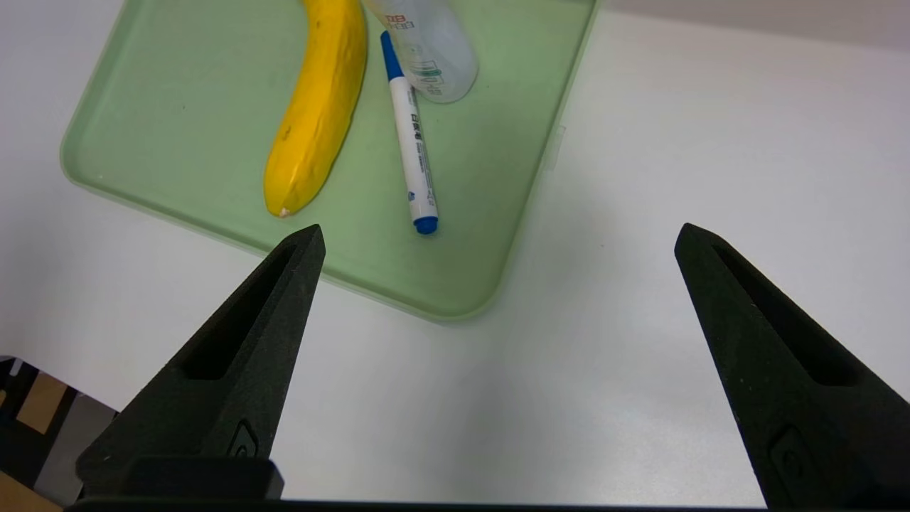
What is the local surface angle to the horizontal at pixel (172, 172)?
0 degrees
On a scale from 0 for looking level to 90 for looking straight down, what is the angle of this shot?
73 degrees
